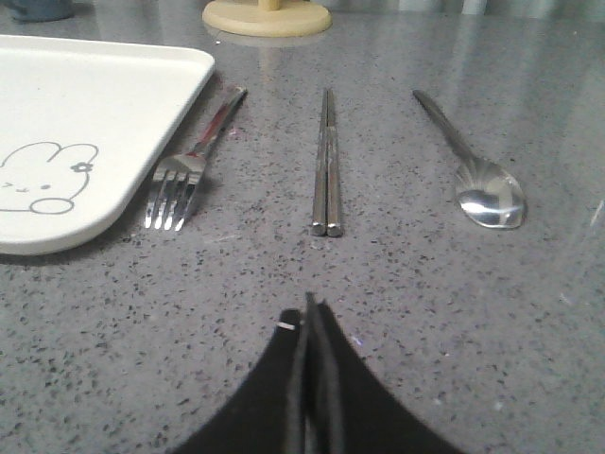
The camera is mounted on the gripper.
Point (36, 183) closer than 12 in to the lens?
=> yes
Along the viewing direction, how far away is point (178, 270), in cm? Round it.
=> roughly 20 cm
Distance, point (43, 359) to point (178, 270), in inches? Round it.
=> roughly 2 in
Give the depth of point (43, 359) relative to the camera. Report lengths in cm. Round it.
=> roughly 16 cm
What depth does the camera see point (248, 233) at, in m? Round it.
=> roughly 0.22 m
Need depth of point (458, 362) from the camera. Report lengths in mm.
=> roughly 167 mm
